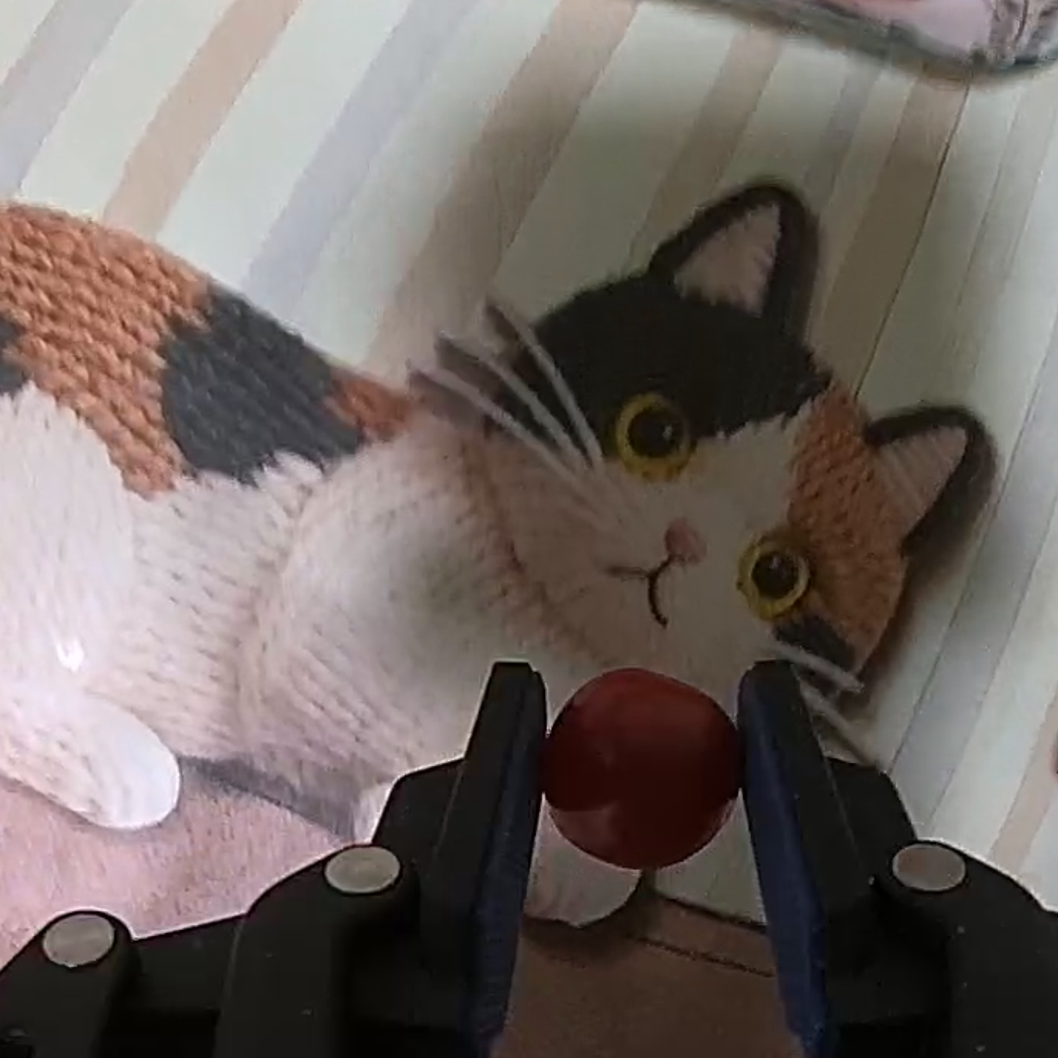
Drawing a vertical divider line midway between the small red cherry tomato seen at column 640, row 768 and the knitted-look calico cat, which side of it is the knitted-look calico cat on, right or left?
left

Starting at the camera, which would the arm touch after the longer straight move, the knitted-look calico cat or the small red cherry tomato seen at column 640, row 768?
the knitted-look calico cat

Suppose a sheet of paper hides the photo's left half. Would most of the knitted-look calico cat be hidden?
yes

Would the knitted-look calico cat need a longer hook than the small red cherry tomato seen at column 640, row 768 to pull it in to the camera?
yes

